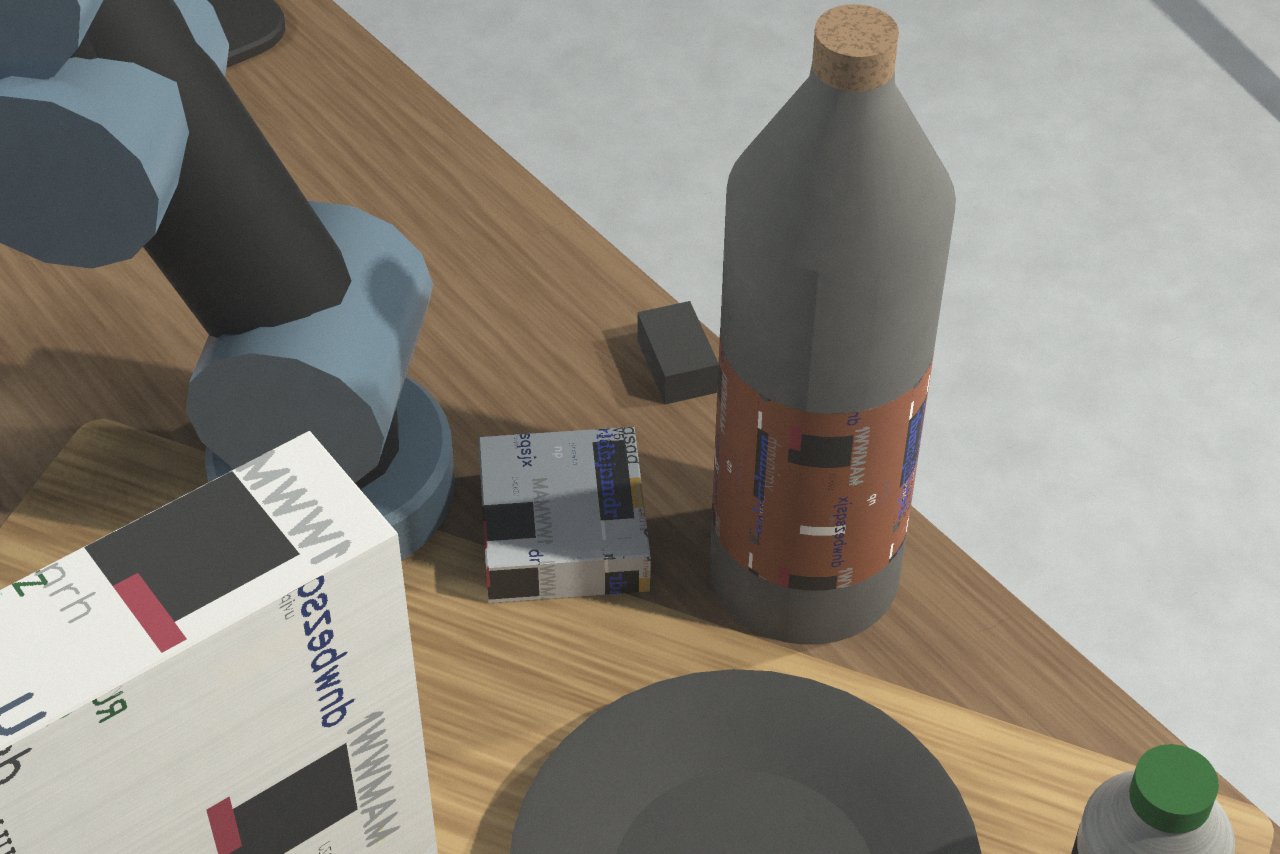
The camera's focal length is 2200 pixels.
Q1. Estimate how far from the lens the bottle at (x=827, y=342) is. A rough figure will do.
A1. That's 843 millimeters.

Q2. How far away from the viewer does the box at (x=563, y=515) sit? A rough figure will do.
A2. I'd estimate 1002 millimeters.

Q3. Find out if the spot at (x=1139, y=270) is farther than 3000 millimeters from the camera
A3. nope

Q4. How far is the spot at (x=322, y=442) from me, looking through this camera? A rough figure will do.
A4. Roughly 946 millimeters.

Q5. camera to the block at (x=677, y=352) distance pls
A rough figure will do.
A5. Depth: 1081 millimeters.

